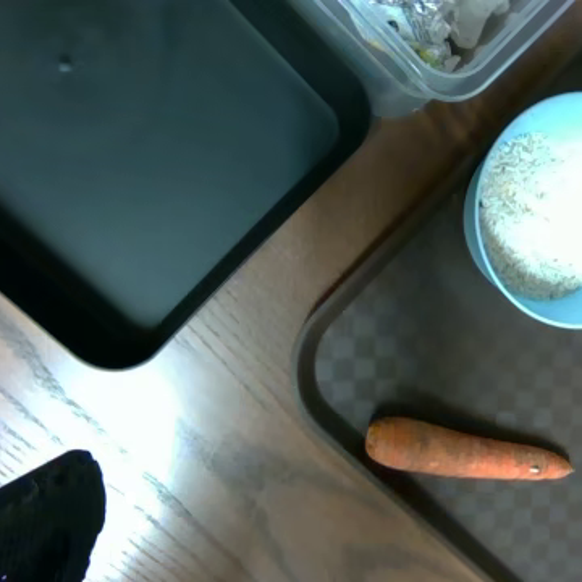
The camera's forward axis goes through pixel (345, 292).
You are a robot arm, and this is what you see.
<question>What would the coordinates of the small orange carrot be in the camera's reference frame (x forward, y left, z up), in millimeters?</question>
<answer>(281, -34, -82)</answer>
